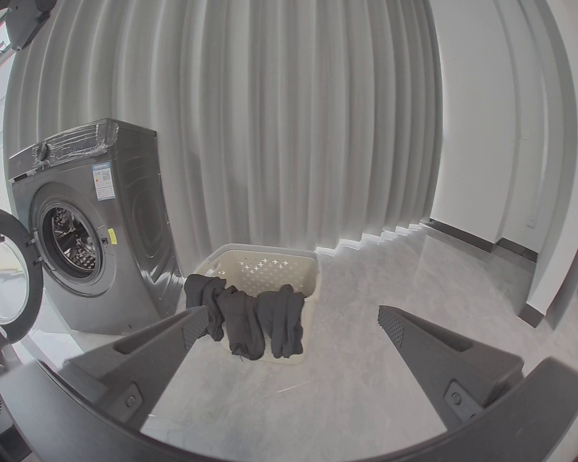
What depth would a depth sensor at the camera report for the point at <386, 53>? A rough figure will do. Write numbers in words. Eighty-eight centimetres.
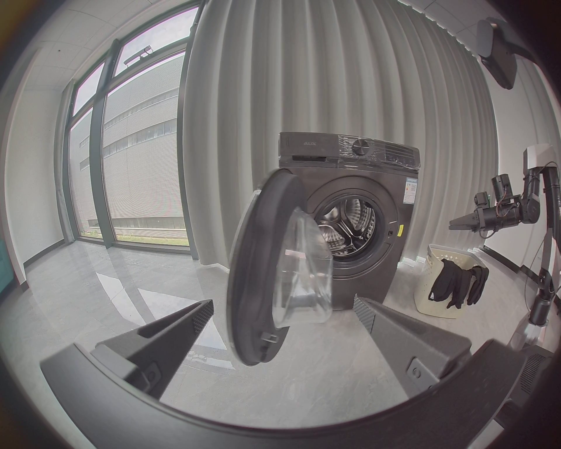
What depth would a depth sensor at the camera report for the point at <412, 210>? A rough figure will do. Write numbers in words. Fifty-three centimetres.
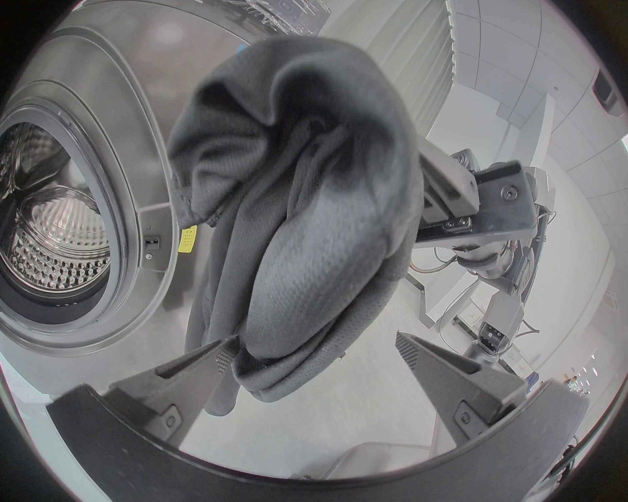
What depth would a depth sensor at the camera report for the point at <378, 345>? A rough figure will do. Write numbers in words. Eighty-nine centimetres.
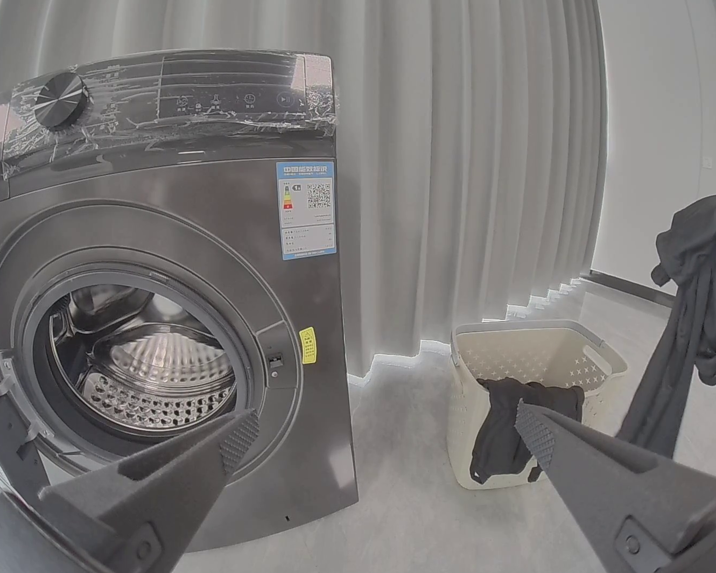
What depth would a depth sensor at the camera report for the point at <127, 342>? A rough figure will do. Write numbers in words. Fifty-three centimetres.
